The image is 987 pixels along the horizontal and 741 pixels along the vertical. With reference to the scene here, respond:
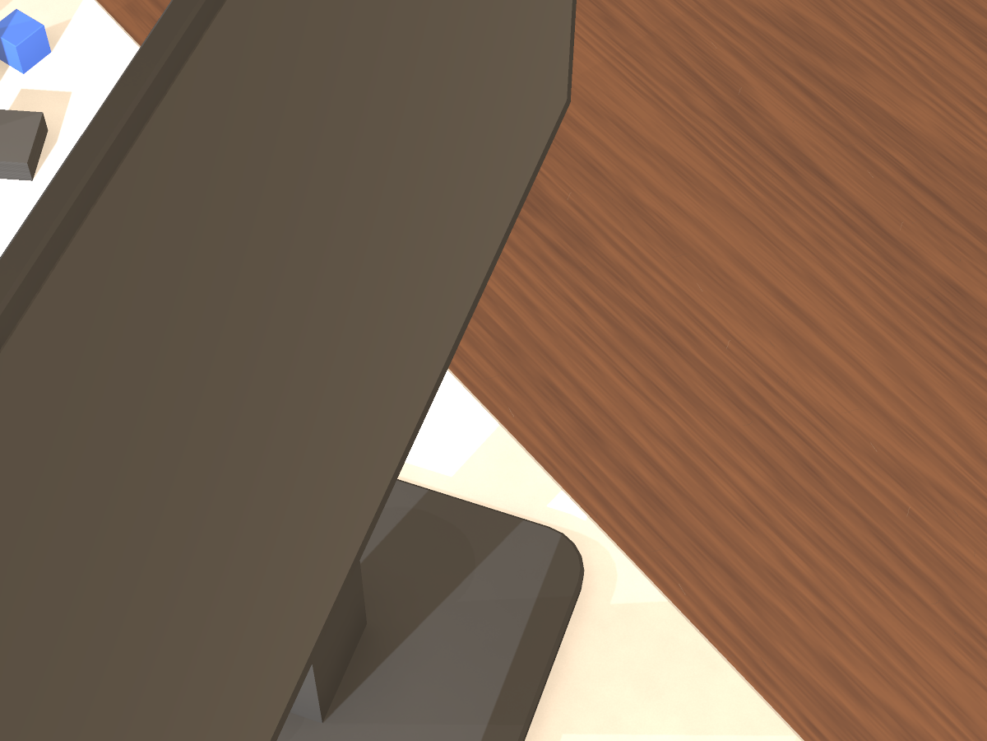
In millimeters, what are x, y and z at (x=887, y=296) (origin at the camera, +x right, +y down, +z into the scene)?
(409, -76, 1860)

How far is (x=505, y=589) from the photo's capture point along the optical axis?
0.878m

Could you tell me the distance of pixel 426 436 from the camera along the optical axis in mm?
941

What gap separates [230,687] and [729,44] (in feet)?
5.103

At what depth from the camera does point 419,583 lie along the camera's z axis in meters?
0.880

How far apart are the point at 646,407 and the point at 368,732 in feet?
3.199

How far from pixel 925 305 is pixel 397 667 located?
1.134m

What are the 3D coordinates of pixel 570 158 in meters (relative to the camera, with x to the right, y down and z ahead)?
(0.084, -0.232, 1.968)

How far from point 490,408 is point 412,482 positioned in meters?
0.852

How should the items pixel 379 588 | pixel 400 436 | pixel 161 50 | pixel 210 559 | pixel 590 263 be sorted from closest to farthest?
pixel 161 50
pixel 210 559
pixel 400 436
pixel 379 588
pixel 590 263

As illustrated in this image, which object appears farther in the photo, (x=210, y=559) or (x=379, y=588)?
(x=379, y=588)

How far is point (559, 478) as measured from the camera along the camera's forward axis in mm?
1730

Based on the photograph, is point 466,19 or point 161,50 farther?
point 466,19

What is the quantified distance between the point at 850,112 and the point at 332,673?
4.408 ft

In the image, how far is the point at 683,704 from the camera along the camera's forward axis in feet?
2.804

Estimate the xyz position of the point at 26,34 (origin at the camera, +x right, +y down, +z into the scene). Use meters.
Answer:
(-0.280, -0.202, 1.078)

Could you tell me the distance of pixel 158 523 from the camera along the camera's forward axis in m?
0.522

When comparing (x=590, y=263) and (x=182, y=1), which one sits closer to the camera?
(x=182, y=1)

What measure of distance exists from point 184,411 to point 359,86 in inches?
5.24

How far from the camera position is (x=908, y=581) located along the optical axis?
1.668 m

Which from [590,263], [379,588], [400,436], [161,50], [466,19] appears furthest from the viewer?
[590,263]

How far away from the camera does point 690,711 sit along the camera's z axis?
0.852m

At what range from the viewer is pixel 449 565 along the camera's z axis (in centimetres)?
88.6
